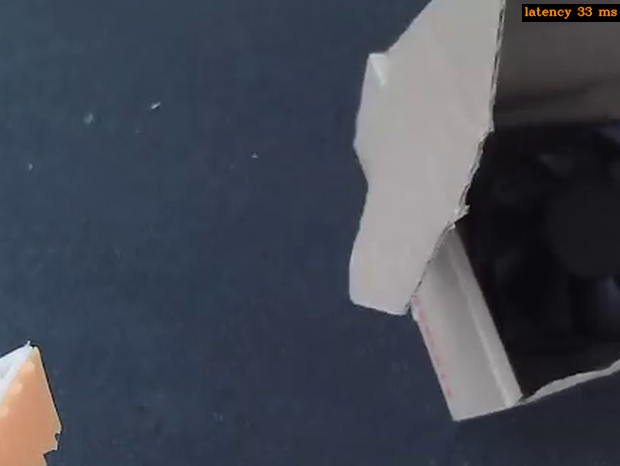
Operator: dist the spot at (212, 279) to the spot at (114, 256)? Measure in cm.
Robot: Approximately 5 cm.
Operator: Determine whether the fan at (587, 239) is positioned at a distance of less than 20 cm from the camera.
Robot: nope
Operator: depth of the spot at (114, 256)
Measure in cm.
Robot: Around 34 cm.
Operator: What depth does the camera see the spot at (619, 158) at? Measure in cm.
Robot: About 34 cm from the camera.
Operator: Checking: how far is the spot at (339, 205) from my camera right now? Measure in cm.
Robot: The spot at (339, 205) sits about 35 cm away.
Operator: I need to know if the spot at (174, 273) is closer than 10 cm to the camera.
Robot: nope
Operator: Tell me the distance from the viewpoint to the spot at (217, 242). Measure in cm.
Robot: It's about 35 cm away.
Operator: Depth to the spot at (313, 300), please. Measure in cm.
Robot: 34 cm.
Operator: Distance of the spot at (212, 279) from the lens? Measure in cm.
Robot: 34 cm, roughly.
